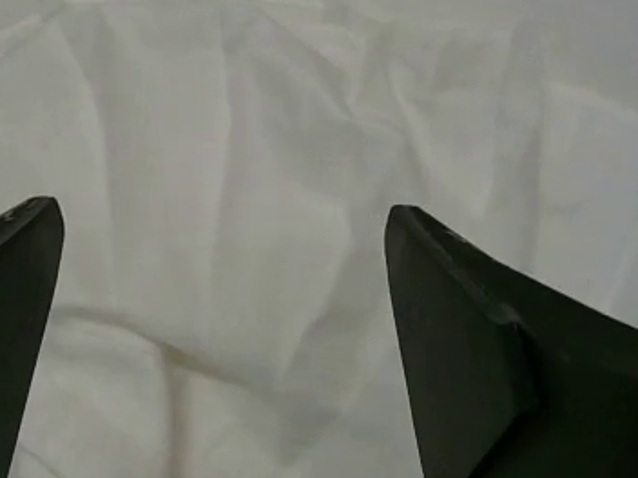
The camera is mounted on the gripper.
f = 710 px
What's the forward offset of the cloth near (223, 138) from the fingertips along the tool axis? 19.3 centimetres
